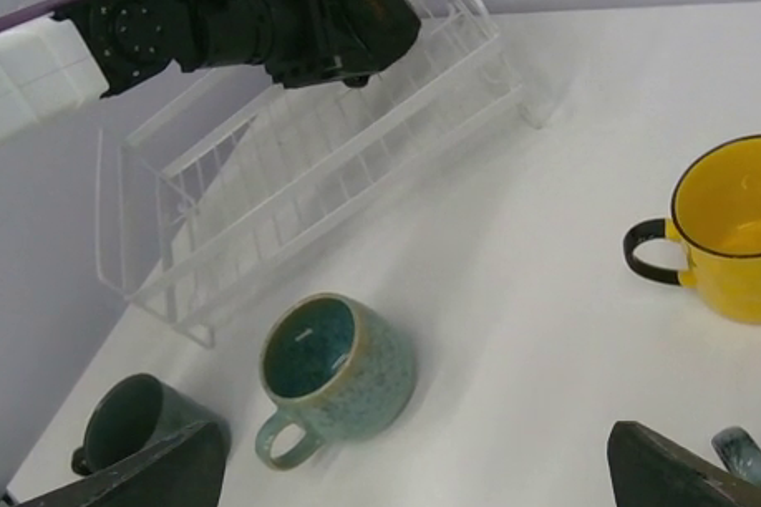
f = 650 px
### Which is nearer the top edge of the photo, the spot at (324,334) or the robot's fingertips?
The spot at (324,334) is nearer the top of the photo than the robot's fingertips.

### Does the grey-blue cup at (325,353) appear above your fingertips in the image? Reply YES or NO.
YES.

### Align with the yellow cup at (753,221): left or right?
From what I can see, right.

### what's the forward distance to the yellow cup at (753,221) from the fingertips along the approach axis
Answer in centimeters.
Roughly 26.3 centimeters ahead of the tips.

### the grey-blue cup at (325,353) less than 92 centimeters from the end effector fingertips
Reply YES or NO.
YES

